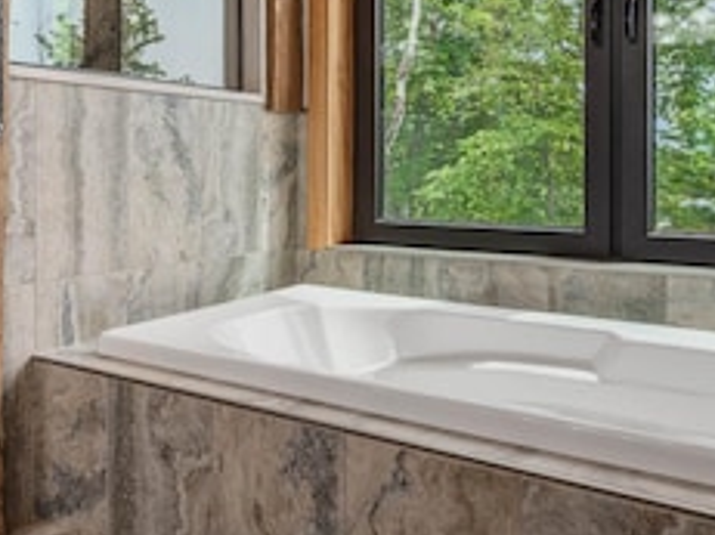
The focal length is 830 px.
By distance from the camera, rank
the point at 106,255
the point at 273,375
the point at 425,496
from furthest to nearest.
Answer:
1. the point at 106,255
2. the point at 273,375
3. the point at 425,496

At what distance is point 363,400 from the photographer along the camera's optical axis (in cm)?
138

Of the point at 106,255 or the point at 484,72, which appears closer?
the point at 106,255

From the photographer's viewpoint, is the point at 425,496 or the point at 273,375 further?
the point at 273,375

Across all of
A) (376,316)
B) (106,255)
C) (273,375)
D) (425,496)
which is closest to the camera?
(425,496)

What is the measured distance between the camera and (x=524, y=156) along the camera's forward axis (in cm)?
241

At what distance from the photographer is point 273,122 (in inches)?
98.9

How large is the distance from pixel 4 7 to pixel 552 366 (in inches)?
59.2

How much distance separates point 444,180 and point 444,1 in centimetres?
54

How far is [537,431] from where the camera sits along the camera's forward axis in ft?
4.09

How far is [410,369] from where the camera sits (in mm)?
2262

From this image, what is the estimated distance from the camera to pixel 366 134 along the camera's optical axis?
2594 millimetres

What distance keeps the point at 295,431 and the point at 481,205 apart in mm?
1302

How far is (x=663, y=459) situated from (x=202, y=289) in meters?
1.38

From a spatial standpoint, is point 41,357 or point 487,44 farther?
point 487,44

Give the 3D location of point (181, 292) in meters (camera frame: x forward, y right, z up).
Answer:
(2.17, -0.47, -0.06)

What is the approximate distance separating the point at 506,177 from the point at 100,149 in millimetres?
1164

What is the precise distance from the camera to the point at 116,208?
1926mm

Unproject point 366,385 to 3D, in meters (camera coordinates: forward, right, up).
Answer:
(1.37, 0.00, -0.18)

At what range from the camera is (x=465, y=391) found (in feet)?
7.16

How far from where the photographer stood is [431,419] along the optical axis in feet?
4.34

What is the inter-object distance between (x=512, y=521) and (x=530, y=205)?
136cm

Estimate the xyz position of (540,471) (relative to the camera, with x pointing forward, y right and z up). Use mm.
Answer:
(1170, 227, -258)
